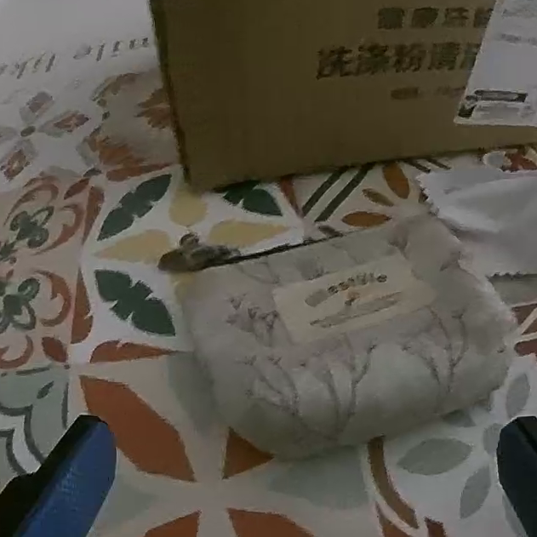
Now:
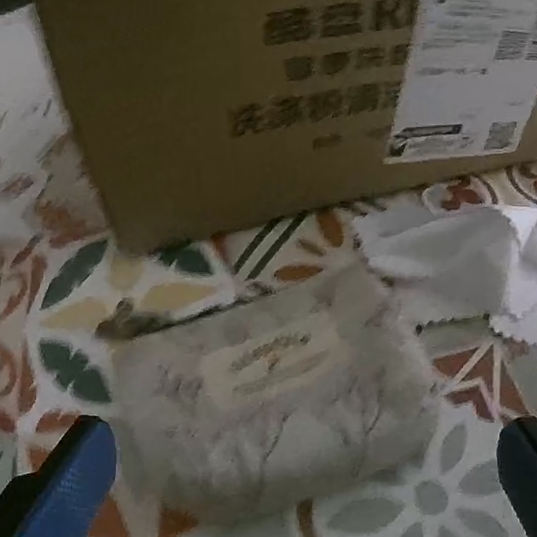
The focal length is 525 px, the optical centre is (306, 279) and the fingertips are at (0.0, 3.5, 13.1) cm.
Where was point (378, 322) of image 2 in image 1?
[455, 266]
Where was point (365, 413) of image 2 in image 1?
[450, 348]
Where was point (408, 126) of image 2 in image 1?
[480, 88]
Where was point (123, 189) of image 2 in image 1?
[203, 121]
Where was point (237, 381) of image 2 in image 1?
[314, 315]
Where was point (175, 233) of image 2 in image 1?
[246, 171]
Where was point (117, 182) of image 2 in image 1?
[198, 113]
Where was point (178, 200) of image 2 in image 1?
[251, 138]
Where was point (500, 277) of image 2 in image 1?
out of view
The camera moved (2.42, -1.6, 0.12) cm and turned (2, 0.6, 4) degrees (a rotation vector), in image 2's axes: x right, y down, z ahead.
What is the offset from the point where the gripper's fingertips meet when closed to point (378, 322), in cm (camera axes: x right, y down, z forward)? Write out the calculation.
In image 1: (455, 266)
Lens distortion: small
Without the rotation = (455, 266) rotated by (-2, -0.6, -4) degrees = (448, 274)
Disparity in x = 448 − 378 = 70 px
Pixels from centre = 448 − 306 = 142 px
Depth = (focal length × move right − pixels from centre × move ahead) ÷ disparity = (525 × 2.42 − 142 × 0.12) ÷ 70 = (1270.5 − 17.04) ÷ 70 = 1253.46 ÷ 70 = 17.9 cm
Right of the camera = (x − centre x) × depth ÷ focal length = (378 − 306) × 17.9 ÷ 525 = 2.5 cm
Down from the camera = (y − centre y) × depth ÷ focal length = (322 − 279) × 17.9 ÷ 525 = 1.5 cm
From the fingertips = (right, down, depth) − fingertips = (2.5, 1.5, 17.9) − (0.0, 3.5, 13.1) = (2.5, -2.0, 4.8) cm
Would closing now pinch that exact spot? no
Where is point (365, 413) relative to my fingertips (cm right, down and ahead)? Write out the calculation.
In image 1: (450, 348)
Lens distortion: small
Without the rotation = (450, 348) rotated by (-2, -0.6, -4) degrees = (450, 356)
Disparity in x = 450 − 365 = 85 px
Pixels from centre = 450 − 306 = 144 px
Depth = (focal length × move right − pixels from centre × move ahead) ÷ disparity = (525 × 2.42 − 144 × 0.12) ÷ 85 = (1270.5 − 17.28) ÷ 85 = 1253.22 ÷ 85 = 14.7 cm
Right of the camera ≈ 1.7 cm
Down from the camera ≈ 3.9 cm
From the fingertips = (right, down, depth) − fingertips = (1.7, 3.9, 14.7) − (0.0, 3.5, 13.1) = (1.7, 0.4, 1.6) cm
Would closing now pinch that exact spot? maybe
